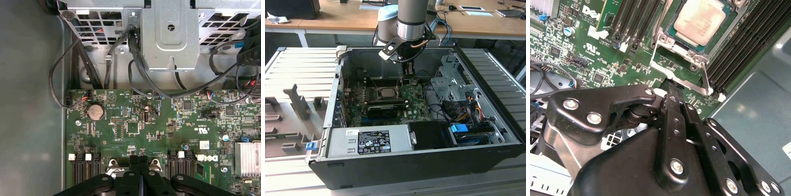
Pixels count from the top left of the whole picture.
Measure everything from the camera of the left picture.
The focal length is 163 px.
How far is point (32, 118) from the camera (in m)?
0.143
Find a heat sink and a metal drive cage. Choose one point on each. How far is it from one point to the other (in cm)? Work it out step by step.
Heat sink: at (249, 157), depth ~ 20.6 cm
Metal drive cage: at (169, 32), depth ~ 13.7 cm
Difference in the image plane ~ 17.7 cm
Depth difference = 20.6 - 13.7 = 6.9 cm
Distance = sqrt(difference in the image plane**2 + depth difference**2) = sqrt(17.7**2 + 6.9**2) = 19.0 cm
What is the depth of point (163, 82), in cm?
22.9
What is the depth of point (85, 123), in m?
0.215
